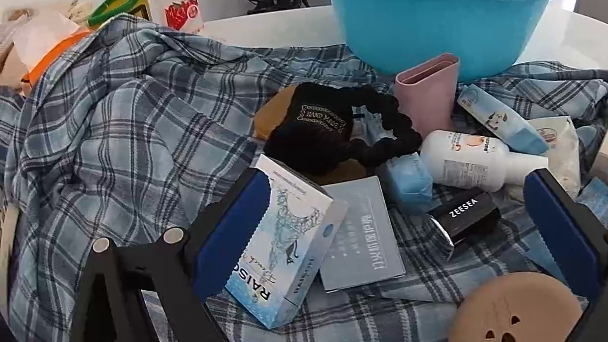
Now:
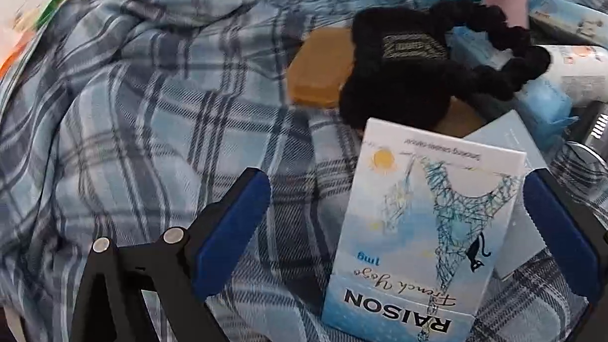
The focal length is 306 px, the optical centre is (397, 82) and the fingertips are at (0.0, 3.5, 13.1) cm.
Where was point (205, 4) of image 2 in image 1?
[217, 48]
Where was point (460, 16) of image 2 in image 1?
[361, 99]
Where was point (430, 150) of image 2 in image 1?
[283, 181]
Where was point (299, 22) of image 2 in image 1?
[279, 78]
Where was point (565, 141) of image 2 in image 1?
[428, 213]
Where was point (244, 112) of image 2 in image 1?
[215, 133]
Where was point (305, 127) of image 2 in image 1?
[252, 153]
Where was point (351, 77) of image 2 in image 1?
[276, 127]
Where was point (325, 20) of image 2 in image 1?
[299, 80]
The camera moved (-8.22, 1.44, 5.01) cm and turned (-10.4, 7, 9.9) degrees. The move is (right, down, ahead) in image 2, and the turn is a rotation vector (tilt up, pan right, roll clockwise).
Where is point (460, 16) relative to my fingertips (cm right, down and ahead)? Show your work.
Match in image 1: (361, 99)
Lens distortion: small
Corrected for the turn = (361, 99) rotated by (10.4, -7, -9.9) degrees = (321, 53)
Shift in x = 321 - 460 = -139 px
Pixels from centre = 321 - 397 = -76 px
Depth = (focal length * move right - pixels from centre * move ahead) / shift = (306 * (-8.22) - (-76) * 5.01) / (-139) = (-2515.32 - (-380.76)) / (-139) = -2134.56 / (-139) = 15.4 cm
Right of the camera ≈ 3.3 cm
Down from the camera ≈ -3.4 cm
Offset = (right, down, depth) - fingertips = (3.3, -3.4, 15.4) - (0.0, 3.5, 13.1) = (3.3, -6.9, 2.3) cm
Between the fingers? no
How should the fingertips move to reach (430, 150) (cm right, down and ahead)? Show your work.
Match in image 1: (283, 181)
Lens distortion: too large to triangulate
Depth ≈ 9.8 cm
Right of the camera = (x - centre x) * depth / focal length = (430 - 397) * 9.8 / 306 = 1.1 cm
Down from the camera = (y - centre y) * depth / focal length = (150 - 82) * 9.8 / 306 = 2.2 cm
Offset = (right, down, depth) - fingertips = (1.1, 2.2, 9.8) - (0.0, 3.5, 13.1) = (1.1, -1.3, -3.3) cm
Between the fingers? no
